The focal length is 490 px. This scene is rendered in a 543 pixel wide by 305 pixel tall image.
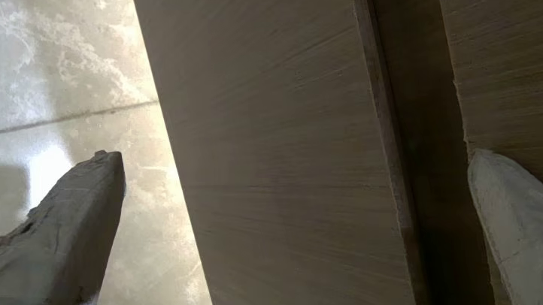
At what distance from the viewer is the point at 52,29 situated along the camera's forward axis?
54.4 centimetres

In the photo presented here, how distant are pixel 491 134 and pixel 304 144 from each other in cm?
8.7

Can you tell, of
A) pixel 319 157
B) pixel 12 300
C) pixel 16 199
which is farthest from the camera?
pixel 16 199

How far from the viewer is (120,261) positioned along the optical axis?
555 mm

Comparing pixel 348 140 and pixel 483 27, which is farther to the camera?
pixel 348 140

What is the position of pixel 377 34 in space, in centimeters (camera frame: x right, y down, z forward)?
(3.4, -3.8, 16.3)

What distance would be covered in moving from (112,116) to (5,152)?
12.1cm

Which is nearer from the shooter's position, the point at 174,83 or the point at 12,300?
the point at 12,300

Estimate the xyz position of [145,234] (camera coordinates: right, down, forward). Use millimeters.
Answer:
(-151, 98, 568)

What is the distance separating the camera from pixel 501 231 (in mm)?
103

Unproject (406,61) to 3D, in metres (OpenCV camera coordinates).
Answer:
(0.042, -0.028, 0.155)

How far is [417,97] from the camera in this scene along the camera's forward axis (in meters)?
0.154

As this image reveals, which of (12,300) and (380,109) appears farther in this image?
(380,109)

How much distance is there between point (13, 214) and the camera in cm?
51.3

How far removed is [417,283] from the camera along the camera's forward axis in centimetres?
16.2

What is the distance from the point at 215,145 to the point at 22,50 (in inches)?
14.05

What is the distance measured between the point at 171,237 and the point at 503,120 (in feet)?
1.667

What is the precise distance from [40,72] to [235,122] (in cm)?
37.6

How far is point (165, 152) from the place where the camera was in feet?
1.931

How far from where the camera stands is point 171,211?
58.4 cm

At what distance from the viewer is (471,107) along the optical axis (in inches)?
4.99

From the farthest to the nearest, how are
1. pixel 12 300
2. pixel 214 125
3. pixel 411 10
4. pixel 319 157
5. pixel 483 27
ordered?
pixel 214 125 > pixel 319 157 > pixel 411 10 > pixel 483 27 > pixel 12 300

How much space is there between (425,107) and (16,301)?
124mm
